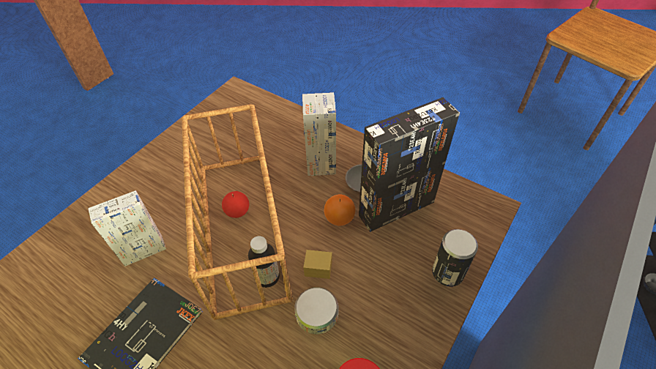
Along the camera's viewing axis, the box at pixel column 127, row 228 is 86.5 cm out.
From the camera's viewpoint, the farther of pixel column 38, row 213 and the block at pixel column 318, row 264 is pixel column 38, row 213.
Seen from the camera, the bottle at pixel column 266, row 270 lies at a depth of 85.0 cm.
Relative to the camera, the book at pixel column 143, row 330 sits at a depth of 83.8 cm.
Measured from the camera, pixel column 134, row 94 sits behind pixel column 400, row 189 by 163.5 cm.
